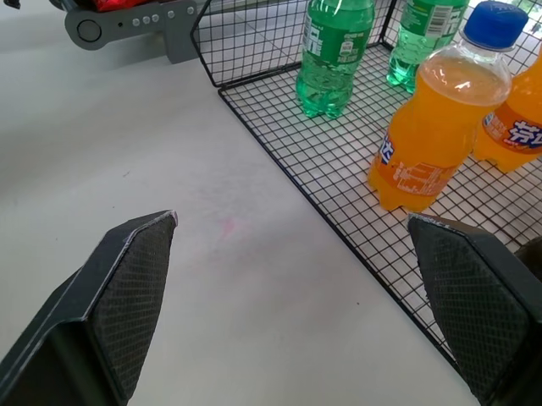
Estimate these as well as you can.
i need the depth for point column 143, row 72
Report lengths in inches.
Roughly 15.9 in from the viewpoint.

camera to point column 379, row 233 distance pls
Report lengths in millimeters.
Close to 283 mm.

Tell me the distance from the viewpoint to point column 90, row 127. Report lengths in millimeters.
The camera is 338 mm from point column 90, row 127.

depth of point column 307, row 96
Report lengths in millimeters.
That's 354 mm.

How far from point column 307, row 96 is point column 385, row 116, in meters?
Roughly 0.100 m in a straight line.

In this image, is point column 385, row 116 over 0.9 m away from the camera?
nope

